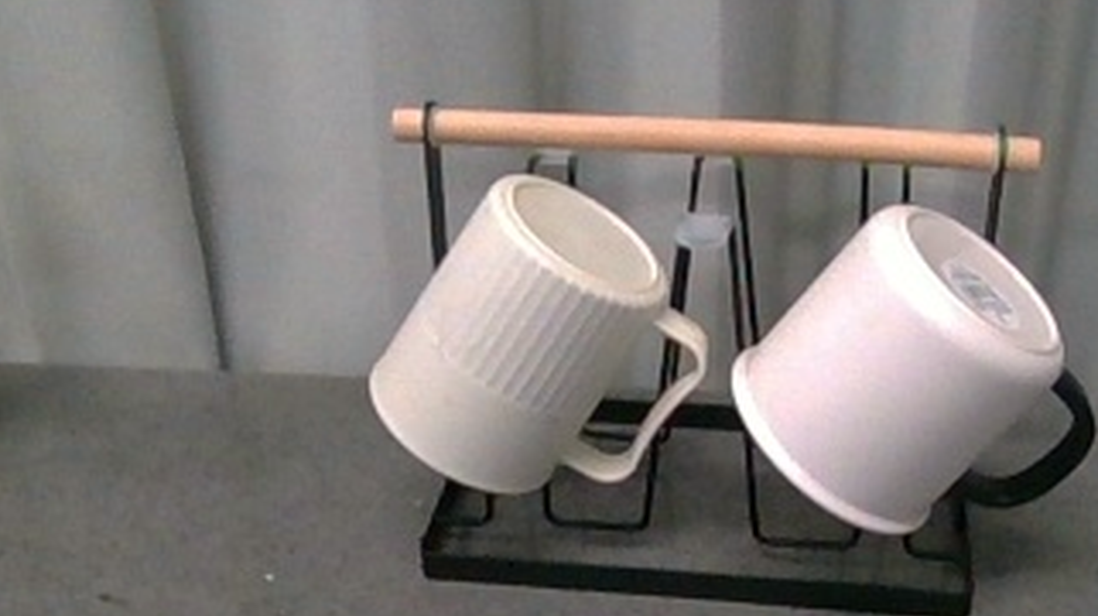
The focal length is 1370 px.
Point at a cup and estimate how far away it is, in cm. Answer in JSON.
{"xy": [538, 306], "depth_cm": 47.4}
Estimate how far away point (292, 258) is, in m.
0.689
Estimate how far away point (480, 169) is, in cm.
56.7
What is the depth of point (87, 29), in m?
0.611
